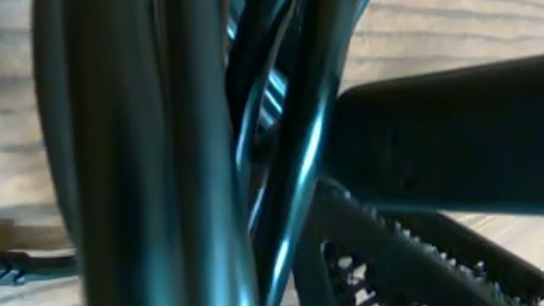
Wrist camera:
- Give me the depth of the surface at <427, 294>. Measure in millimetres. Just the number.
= 135
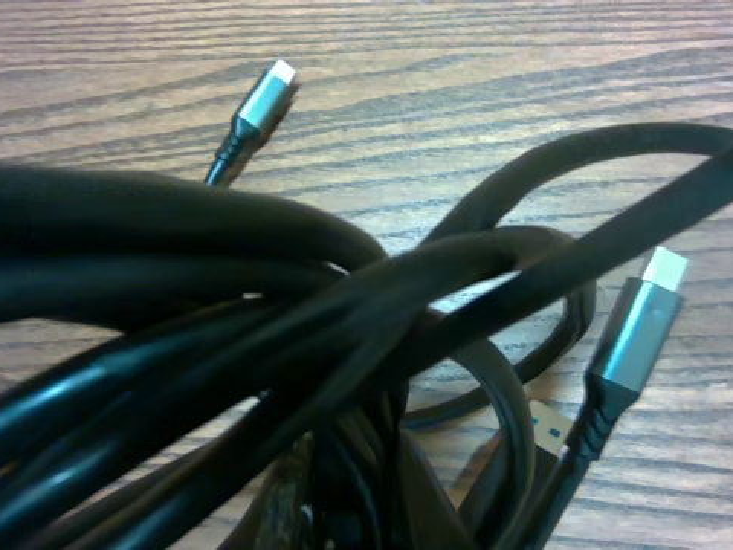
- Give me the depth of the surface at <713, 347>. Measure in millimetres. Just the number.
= 147
